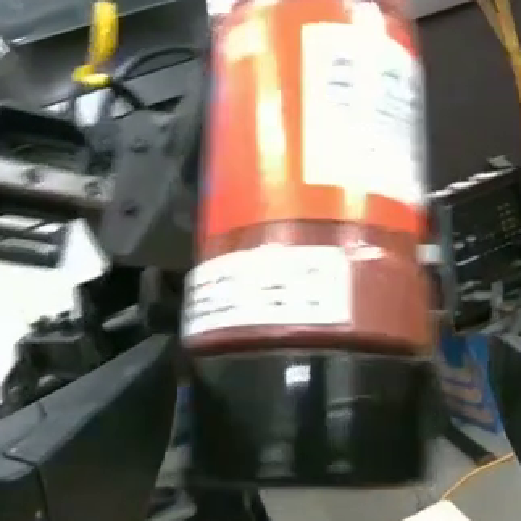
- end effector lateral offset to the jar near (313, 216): Left by 0.7 cm
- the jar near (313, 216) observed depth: 9.2 cm
